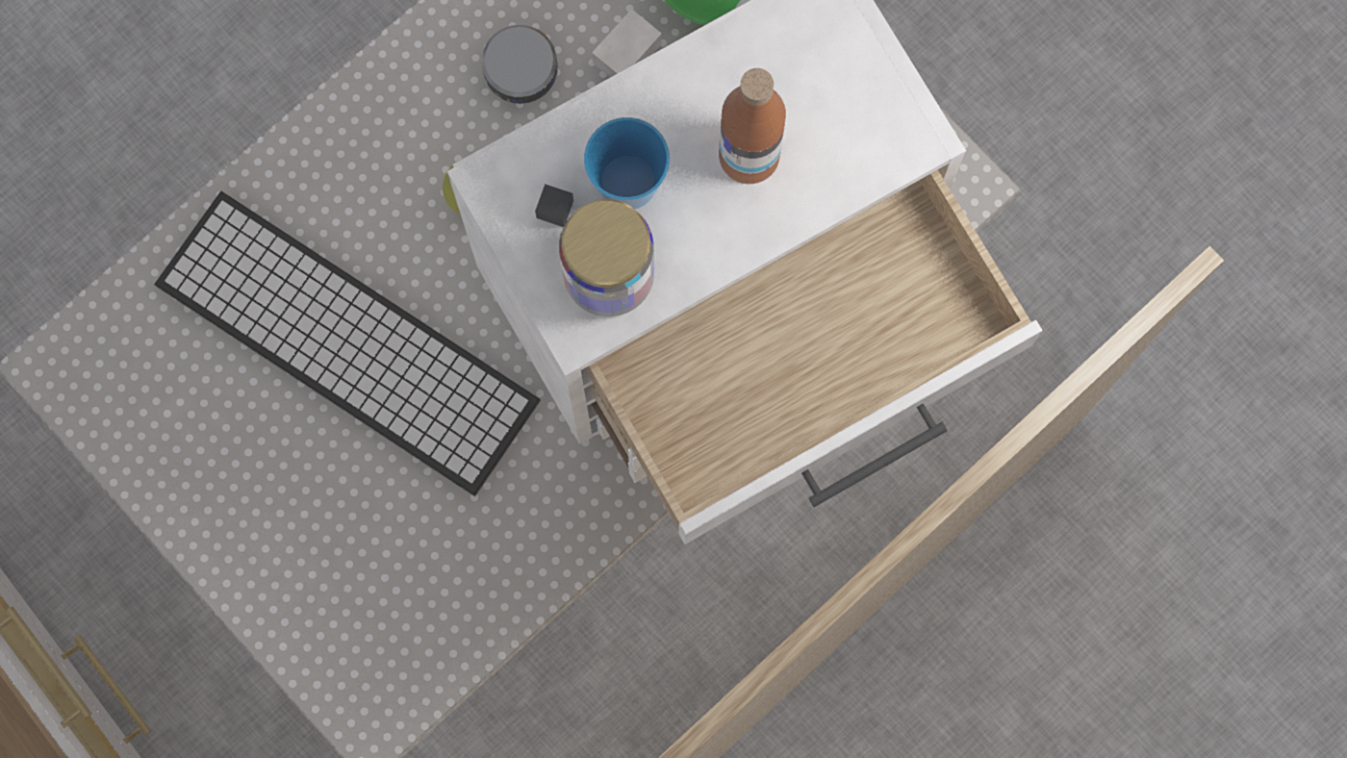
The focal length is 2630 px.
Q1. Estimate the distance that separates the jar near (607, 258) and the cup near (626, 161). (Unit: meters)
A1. 0.18

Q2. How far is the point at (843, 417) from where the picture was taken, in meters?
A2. 2.61

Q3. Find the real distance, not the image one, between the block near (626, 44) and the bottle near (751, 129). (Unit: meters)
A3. 0.60

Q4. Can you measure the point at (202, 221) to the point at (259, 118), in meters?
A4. 0.70

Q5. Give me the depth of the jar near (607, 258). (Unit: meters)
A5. 2.41

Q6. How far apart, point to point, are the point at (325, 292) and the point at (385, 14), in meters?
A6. 0.83

